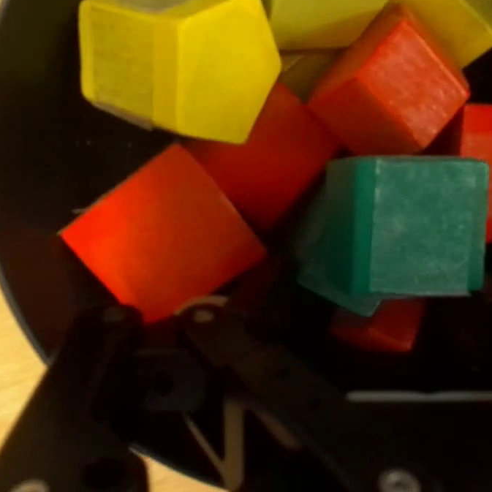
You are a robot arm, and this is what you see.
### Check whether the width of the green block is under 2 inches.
Yep.

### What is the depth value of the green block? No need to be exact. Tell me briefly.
Roughly 5 inches.

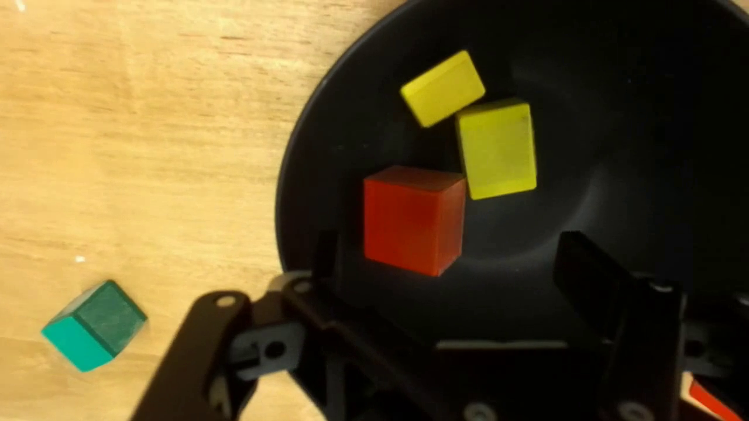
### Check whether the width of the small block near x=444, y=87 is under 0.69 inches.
Nope.

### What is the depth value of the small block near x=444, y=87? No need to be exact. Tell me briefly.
Roughly 6 inches.

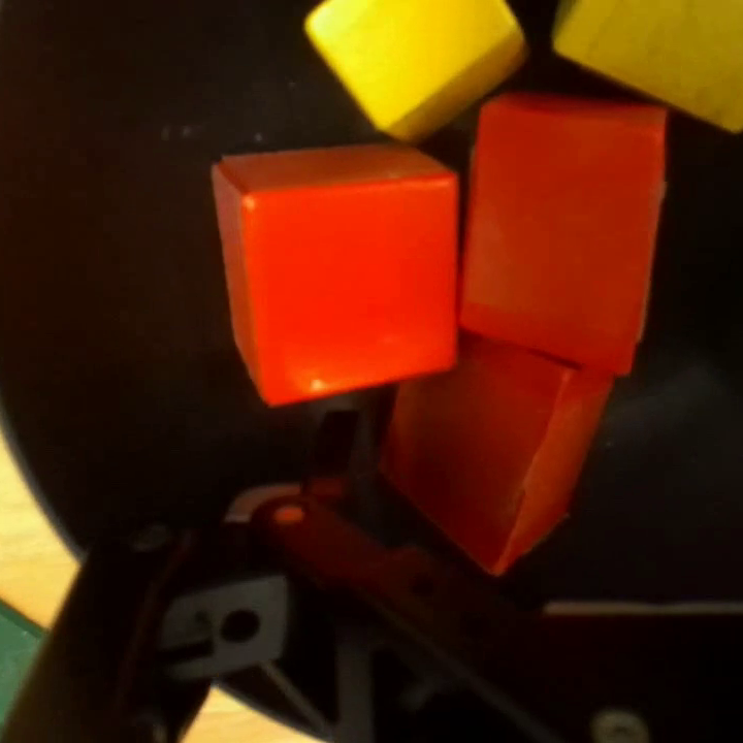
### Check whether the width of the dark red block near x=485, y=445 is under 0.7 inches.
Nope.

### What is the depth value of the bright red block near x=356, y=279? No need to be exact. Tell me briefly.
Roughly 5 inches.

